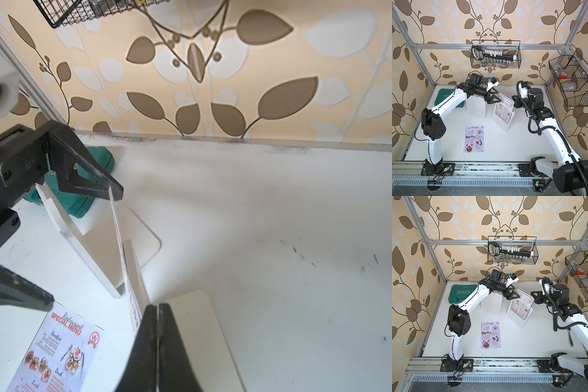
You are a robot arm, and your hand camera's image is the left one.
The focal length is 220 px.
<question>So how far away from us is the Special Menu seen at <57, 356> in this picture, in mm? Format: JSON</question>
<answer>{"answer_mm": 358}</answer>
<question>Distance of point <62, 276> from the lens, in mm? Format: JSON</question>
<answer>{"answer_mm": 442}</answer>
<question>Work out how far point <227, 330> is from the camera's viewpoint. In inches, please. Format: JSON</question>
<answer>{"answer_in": 13.6}</answer>
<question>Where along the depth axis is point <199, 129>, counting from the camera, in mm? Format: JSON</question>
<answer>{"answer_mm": 594}</answer>
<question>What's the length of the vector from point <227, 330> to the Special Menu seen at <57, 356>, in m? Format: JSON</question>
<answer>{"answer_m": 0.304}</answer>
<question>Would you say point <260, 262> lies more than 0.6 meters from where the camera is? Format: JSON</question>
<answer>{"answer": false}</answer>
